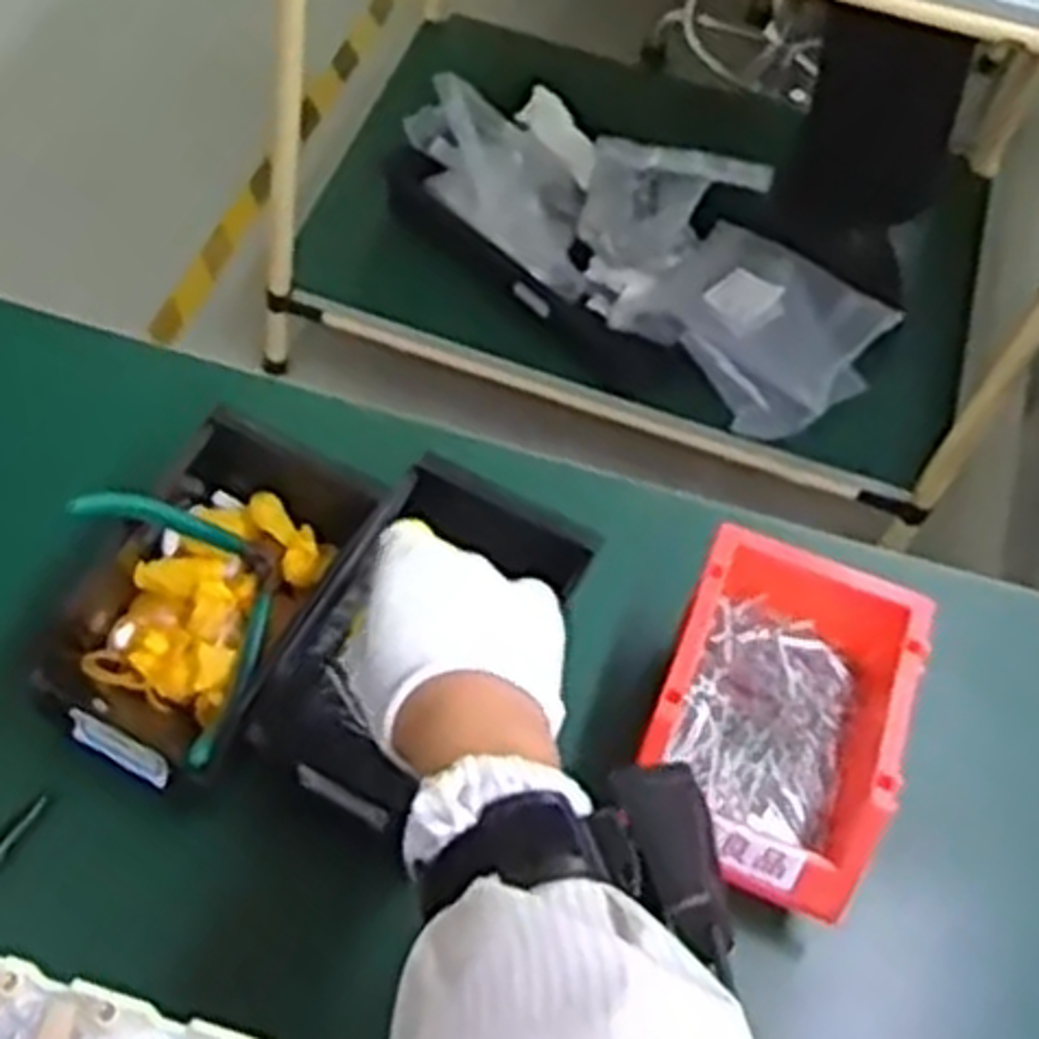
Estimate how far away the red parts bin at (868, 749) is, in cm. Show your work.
Endpoints: (856, 569), (736, 889)
Actual size: about 16.3 cm
Apparent size = sqrt((856 - 736)^2 + (889 - 569)^2) = 342 px
Focal length: about 1430 px
Distance = focal length * actual size / apparent size = 1430 * 16.3 / 342 = 68.2 cm
